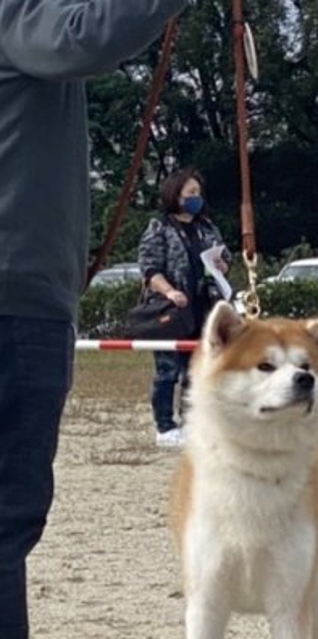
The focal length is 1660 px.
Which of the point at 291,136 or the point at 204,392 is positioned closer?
the point at 204,392

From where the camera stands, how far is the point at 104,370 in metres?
20.4

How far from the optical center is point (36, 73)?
397 centimetres

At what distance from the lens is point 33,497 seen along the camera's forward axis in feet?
13.8

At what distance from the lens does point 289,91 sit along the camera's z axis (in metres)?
46.2

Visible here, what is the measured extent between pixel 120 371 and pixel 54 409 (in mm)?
16097

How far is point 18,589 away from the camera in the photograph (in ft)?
13.8

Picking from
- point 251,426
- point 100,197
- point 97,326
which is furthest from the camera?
point 100,197

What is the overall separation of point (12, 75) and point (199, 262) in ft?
24.4

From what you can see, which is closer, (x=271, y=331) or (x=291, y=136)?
(x=271, y=331)

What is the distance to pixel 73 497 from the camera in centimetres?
955

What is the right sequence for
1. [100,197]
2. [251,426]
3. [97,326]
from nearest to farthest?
[251,426], [97,326], [100,197]

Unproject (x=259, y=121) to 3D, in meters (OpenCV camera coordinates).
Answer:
(2.87, -5.68, 47.63)

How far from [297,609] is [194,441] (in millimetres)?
508

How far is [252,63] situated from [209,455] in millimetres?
1999

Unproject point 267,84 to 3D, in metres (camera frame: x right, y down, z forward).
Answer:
(3.02, -6.56, 46.39)

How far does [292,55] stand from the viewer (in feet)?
153

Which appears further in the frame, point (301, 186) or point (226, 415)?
point (301, 186)

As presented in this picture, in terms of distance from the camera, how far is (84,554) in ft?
25.1

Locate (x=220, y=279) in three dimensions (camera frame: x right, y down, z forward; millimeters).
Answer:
(407, -262, 10987)

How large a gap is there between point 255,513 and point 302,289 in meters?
22.0

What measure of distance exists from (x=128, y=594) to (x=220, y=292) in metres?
4.94

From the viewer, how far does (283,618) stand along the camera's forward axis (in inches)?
162
